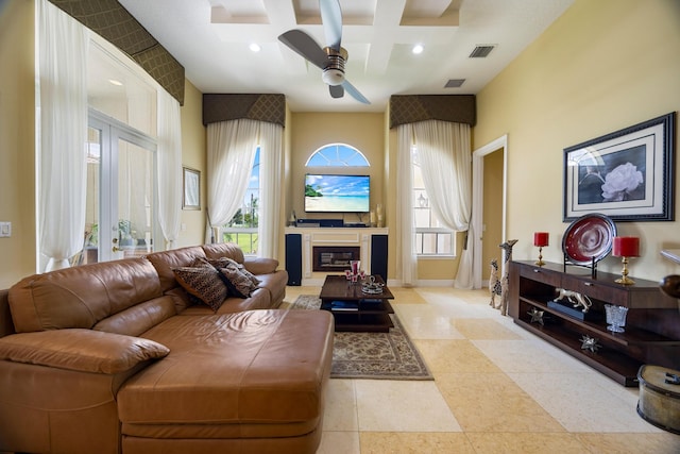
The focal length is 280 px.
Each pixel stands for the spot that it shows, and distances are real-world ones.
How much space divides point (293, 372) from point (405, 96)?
472 cm

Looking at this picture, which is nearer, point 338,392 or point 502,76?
point 338,392

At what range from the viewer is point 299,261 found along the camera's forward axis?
4953 millimetres

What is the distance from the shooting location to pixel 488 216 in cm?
495

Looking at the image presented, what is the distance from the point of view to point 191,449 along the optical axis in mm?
1256

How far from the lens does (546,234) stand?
2.95 meters

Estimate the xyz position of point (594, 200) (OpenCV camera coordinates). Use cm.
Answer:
(229, -24, 255)

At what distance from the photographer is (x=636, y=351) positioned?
220 centimetres

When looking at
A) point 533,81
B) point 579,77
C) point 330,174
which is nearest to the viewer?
point 579,77

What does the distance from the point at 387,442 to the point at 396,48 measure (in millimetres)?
3870

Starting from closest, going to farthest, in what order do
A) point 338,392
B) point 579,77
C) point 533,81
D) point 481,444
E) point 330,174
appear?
point 481,444, point 338,392, point 579,77, point 533,81, point 330,174

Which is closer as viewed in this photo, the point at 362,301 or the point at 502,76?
the point at 362,301

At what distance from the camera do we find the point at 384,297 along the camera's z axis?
9.43 ft

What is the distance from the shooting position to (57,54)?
2.16 metres

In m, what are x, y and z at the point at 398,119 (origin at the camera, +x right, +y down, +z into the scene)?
(1.00, -1.82, 4.81)

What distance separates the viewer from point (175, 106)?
379cm

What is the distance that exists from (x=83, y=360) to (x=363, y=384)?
1.62m

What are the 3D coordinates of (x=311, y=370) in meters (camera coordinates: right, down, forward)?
(-0.13, 0.67, 1.33)

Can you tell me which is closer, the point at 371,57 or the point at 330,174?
the point at 371,57

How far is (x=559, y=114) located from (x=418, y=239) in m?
2.77

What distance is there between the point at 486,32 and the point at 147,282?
414 cm

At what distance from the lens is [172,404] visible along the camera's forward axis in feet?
4.04

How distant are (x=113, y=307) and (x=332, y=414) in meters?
1.51
